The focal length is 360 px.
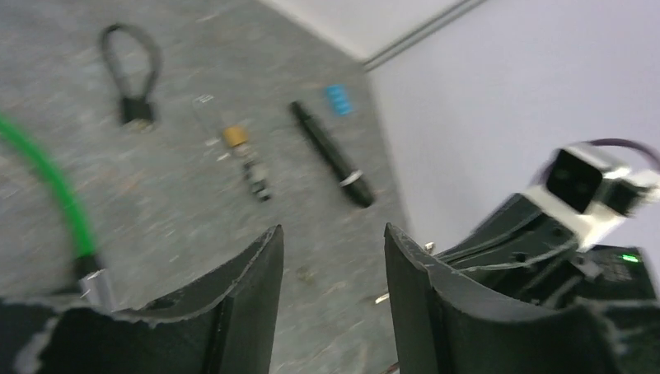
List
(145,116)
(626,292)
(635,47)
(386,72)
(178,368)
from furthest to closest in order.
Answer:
(386,72), (635,47), (145,116), (626,292), (178,368)

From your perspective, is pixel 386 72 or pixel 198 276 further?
pixel 386 72

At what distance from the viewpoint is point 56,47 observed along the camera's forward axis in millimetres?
351

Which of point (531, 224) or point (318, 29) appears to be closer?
point (531, 224)

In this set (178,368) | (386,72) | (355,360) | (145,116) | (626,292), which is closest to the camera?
(178,368)

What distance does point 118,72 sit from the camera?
38.9 cm

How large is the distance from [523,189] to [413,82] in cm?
38.3

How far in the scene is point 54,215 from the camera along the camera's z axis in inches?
12.14

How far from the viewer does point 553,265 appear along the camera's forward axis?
232 mm

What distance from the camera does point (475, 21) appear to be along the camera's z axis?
2.723 ft

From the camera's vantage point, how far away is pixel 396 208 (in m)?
0.758

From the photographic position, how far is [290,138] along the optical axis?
1.861 ft

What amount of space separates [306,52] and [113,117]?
1.306ft

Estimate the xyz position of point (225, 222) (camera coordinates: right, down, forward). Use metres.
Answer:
(-0.126, 0.043, 0.433)

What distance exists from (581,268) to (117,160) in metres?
0.410

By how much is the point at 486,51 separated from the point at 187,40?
65.3 cm

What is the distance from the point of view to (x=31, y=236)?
0.293 metres

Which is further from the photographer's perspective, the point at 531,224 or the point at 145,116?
the point at 145,116

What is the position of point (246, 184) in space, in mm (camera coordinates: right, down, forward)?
(-110, -3, 475)

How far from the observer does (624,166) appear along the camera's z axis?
238mm

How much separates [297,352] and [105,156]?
31.6cm

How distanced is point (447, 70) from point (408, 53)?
5.01 inches

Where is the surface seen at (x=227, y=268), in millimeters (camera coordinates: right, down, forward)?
(-28, 23, 98)
